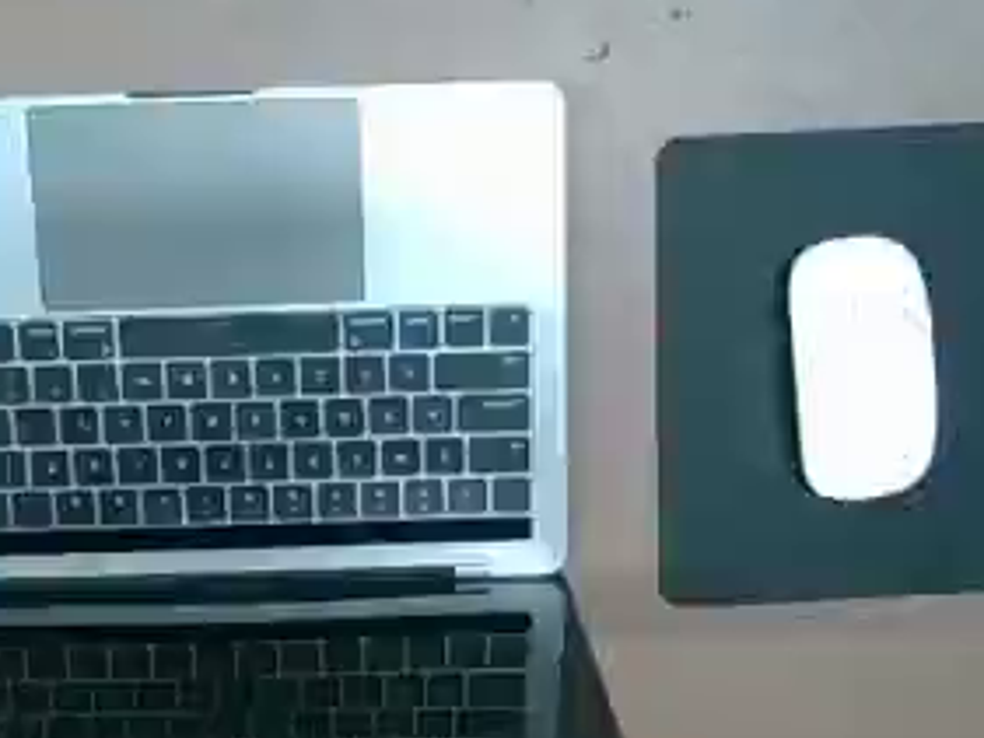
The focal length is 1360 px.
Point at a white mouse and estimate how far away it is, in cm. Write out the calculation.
Pixel: (863, 330)
Edges: (853, 239), (876, 497)
Size in pixels = sqrt((876 - 853)^2 + (497 - 239)^2) = 259 px
Actual size ≈ 11.1 cm
Depth = focal length * actual size / size in pixels = 1360 * 11.1 / 259 = 58.3 cm
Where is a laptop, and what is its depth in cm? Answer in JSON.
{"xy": [208, 362], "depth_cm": 58.0}
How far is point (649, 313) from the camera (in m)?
0.579
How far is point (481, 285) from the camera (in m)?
0.573
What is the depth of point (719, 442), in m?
0.592
